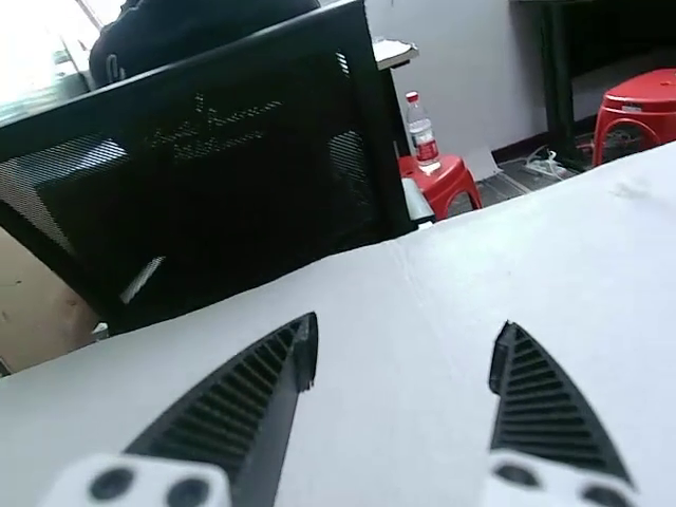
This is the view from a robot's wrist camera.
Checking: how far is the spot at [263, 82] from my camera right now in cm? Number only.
44.7
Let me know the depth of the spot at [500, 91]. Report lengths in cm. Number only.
224.3
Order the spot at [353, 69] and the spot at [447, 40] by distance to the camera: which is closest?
spot at [353, 69]
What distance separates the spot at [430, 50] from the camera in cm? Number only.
212.1
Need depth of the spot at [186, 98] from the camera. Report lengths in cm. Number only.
43.8
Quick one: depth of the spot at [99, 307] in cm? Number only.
62.2
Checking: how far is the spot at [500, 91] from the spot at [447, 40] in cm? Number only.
35.4
